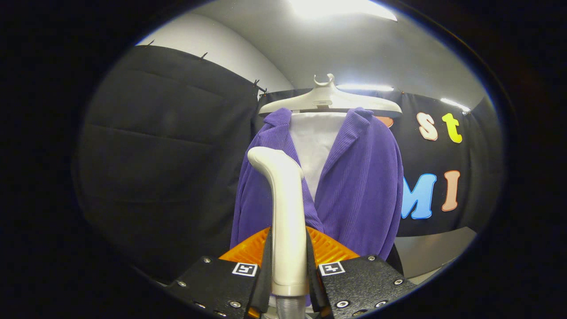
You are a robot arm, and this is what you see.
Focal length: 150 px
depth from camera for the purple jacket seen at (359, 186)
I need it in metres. About 0.220 m from the camera.
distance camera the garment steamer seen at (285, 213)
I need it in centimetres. It's 12.2 cm away.
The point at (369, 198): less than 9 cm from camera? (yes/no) no
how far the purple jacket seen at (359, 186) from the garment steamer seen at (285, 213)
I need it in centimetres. Just about 15.5 cm.
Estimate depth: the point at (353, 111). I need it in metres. Estimated at 0.248 m.
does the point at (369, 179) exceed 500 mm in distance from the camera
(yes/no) no
